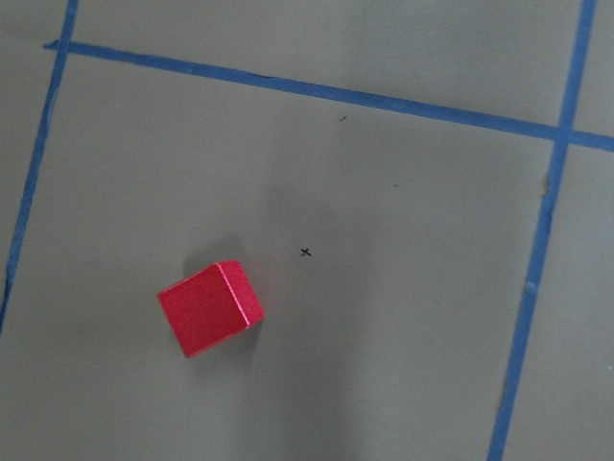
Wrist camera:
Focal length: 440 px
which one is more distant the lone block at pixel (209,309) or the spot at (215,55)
spot at (215,55)
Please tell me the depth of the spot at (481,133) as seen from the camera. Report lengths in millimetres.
329
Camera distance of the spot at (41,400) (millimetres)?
361
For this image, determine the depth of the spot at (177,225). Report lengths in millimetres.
353
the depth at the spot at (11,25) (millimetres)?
376
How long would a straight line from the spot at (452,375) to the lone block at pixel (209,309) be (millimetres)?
182
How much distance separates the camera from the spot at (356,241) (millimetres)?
336
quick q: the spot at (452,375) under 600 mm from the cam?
Yes
